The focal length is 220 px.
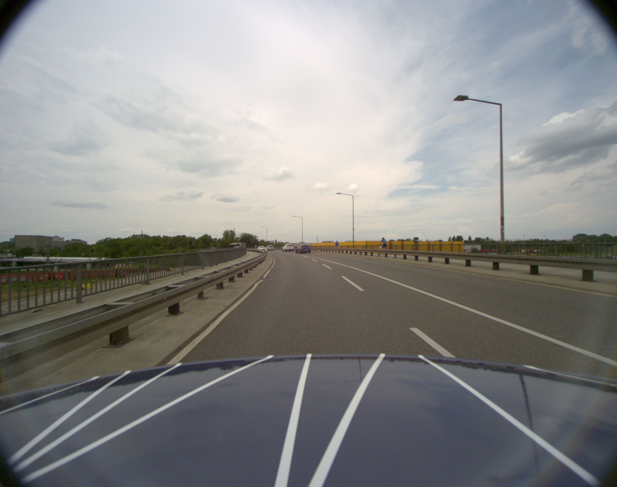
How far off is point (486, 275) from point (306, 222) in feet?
157

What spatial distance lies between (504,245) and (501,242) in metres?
0.20

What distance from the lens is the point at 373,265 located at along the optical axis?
1426 cm

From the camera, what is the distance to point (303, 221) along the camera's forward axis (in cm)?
5681

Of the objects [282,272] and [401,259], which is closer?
[282,272]

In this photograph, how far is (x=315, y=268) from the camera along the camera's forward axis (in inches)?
545

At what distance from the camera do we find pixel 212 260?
45.8ft

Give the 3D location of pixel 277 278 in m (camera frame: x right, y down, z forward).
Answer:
(-1.59, 1.62, 10.68)

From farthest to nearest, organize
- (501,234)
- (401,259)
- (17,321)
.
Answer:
1. (401,259)
2. (501,234)
3. (17,321)

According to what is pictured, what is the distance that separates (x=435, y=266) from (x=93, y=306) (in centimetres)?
1370

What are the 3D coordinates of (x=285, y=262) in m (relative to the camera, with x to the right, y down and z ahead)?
(-2.16, 1.53, 19.36)

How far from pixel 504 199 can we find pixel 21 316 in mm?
18232

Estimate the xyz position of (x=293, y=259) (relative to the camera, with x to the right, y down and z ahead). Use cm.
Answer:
(-178, 144, 2341)

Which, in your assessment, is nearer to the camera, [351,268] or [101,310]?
[101,310]

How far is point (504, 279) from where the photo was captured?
767 centimetres

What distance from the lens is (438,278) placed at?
8791mm

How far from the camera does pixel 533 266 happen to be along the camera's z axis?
708 cm

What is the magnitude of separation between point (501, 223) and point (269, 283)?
12420 millimetres

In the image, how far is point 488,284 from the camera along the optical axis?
24.3 ft

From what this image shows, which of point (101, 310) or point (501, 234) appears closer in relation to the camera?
point (101, 310)

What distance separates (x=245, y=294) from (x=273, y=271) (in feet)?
20.0

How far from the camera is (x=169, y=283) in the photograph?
341 inches

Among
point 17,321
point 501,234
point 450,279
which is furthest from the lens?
point 501,234
